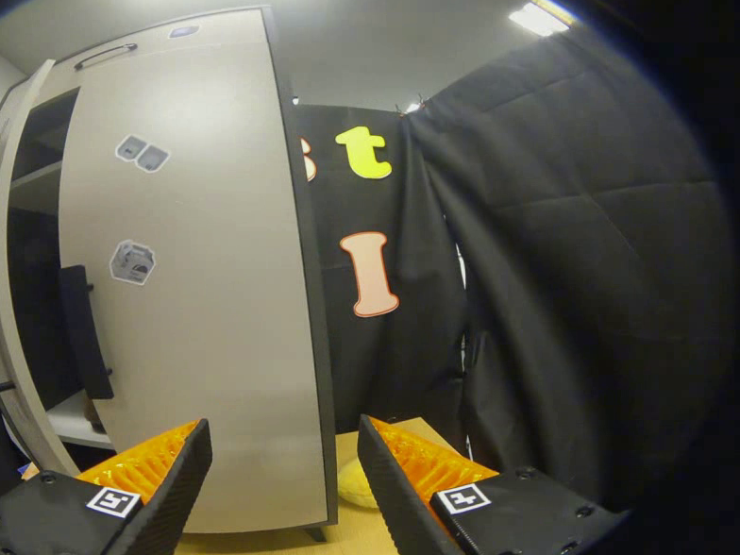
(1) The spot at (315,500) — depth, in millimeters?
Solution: Roughly 301 millimeters
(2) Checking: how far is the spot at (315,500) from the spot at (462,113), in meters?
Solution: Roughly 1.289 meters
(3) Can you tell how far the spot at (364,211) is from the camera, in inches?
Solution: Roughly 40.7 inches
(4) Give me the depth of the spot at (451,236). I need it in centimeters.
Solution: Roughly 112.6 centimeters
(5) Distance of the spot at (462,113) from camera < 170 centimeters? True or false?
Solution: True
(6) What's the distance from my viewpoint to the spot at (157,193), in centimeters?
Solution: Roughly 21.9 centimeters
